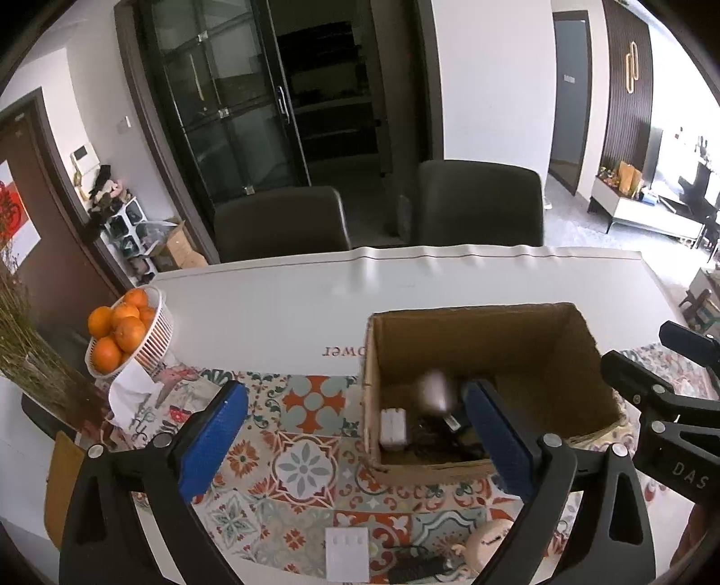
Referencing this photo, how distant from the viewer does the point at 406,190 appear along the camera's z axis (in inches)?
60.36

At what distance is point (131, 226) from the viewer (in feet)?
4.265

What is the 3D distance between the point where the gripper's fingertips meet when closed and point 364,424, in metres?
0.088

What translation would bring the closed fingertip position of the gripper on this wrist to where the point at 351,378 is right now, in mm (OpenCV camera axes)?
(-8, 72, 266)

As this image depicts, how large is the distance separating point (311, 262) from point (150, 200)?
5.226 feet

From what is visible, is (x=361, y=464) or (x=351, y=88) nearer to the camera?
(x=361, y=464)

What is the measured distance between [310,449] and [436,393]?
182 millimetres

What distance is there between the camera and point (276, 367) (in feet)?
1.402

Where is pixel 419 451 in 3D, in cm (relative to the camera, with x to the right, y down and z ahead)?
(7.5, 17.6, 29.7)

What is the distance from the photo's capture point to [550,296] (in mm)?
436

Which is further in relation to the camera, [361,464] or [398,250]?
[398,250]

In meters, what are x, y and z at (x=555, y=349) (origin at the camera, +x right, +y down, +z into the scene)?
(0.248, 0.054, 0.277)

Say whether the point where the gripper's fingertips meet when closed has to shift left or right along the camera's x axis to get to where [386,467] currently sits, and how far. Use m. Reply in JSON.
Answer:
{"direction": "right", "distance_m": 0.021}

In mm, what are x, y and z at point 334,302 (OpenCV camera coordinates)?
(-42, -7, 506)

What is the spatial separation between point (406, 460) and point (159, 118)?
6.221 feet

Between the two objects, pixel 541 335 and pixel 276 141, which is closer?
pixel 541 335

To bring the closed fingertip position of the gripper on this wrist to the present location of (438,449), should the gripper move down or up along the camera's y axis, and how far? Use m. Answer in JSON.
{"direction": "down", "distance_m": 0.139}

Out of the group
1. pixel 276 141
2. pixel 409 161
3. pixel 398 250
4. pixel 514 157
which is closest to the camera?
pixel 398 250

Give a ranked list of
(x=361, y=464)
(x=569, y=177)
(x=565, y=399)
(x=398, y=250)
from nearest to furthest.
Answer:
(x=565, y=399), (x=361, y=464), (x=398, y=250), (x=569, y=177)

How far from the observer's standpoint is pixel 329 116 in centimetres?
259.3

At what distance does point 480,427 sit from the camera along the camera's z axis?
9.4 centimetres

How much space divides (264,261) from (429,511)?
0.595 meters

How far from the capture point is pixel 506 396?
32.4 cm

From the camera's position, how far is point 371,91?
1134mm

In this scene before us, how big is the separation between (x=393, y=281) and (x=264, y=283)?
0.271 meters

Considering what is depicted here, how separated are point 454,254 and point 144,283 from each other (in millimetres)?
2036

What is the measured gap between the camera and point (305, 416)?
1.198ft
